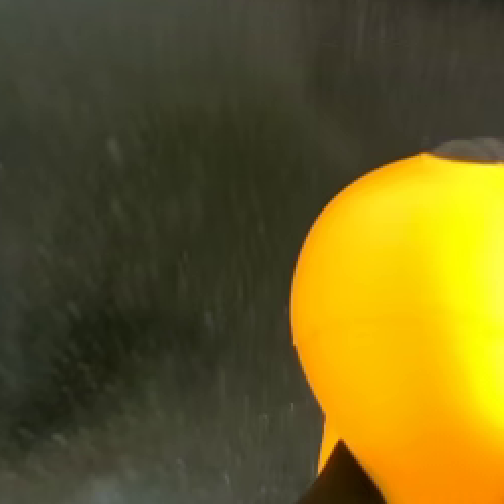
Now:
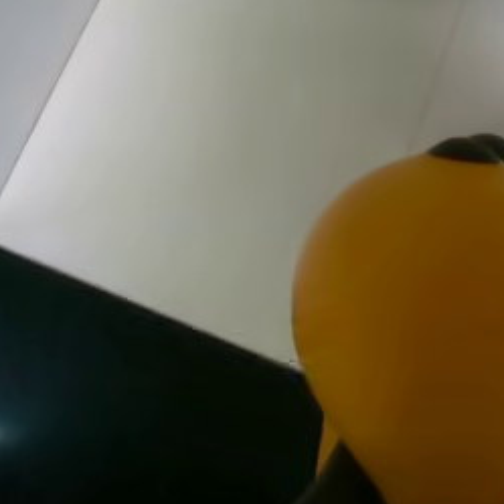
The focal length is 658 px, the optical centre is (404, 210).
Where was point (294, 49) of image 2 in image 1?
out of view
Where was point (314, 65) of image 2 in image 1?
out of view
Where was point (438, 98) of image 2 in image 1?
out of view
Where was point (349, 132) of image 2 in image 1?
out of view
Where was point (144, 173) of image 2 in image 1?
out of view
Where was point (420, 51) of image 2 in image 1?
out of view
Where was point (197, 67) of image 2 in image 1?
out of view
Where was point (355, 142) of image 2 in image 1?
out of view
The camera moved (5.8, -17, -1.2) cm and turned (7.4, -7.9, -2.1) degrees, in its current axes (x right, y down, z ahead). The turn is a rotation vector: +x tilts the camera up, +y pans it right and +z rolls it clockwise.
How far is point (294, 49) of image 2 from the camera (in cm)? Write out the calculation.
In image 1: out of view, so can't triangulate
Estimated depth: about 24.8 cm
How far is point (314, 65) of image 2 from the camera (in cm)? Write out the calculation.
In image 1: out of view, so can't triangulate
Estimated depth: about 24.3 cm
